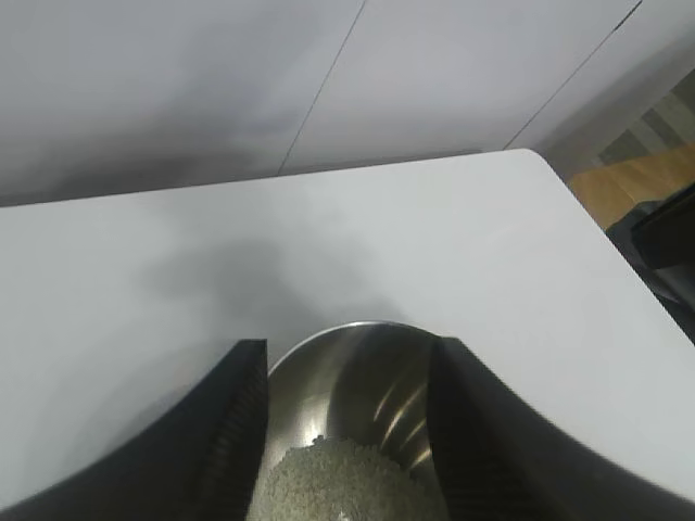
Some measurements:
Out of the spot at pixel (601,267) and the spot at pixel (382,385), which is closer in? spot at pixel (382,385)
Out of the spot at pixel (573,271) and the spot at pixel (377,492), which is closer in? spot at pixel (377,492)
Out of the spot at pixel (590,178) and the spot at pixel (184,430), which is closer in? spot at pixel (184,430)
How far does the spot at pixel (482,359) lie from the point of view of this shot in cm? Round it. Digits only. 51
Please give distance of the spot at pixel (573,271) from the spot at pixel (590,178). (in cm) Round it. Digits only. 242
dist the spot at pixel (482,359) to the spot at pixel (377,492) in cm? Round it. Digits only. 18
